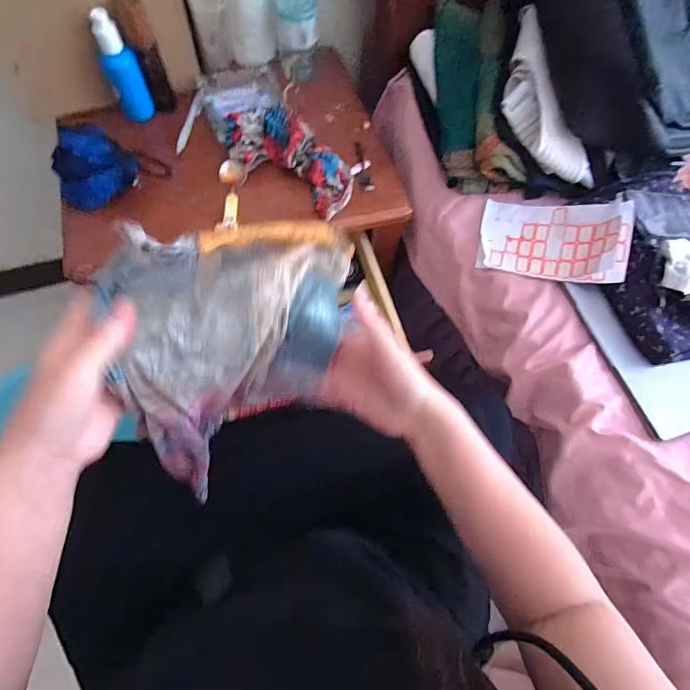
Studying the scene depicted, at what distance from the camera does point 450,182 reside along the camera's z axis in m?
0.64

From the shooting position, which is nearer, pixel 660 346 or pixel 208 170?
pixel 660 346

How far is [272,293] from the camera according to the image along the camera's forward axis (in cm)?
27.6

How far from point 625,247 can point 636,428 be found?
0.24 m

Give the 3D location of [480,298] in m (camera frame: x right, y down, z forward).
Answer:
(0.207, -0.069, 0.607)

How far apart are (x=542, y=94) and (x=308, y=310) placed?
48.8 centimetres

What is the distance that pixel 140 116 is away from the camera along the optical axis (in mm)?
630

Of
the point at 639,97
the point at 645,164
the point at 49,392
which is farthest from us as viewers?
the point at 645,164

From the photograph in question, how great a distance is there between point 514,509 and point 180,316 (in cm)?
28.6

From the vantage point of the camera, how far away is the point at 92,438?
0.28m

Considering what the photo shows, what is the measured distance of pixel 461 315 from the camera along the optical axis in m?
0.65

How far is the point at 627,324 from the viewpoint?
1.789 feet

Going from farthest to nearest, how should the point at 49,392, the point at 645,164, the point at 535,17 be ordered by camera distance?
the point at 645,164 > the point at 535,17 > the point at 49,392

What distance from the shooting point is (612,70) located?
480 millimetres

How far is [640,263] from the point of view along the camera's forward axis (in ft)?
1.79

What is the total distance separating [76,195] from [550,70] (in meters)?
0.66

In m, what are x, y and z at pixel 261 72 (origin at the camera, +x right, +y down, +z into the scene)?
(-0.136, -0.444, 0.662)

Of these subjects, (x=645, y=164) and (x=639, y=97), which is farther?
(x=645, y=164)

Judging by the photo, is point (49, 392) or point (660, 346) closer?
point (49, 392)

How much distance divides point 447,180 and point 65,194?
559 millimetres

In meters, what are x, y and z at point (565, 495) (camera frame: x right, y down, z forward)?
(0.295, 0.203, 0.525)

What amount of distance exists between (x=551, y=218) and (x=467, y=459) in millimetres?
454

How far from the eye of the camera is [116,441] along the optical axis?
1.430 feet
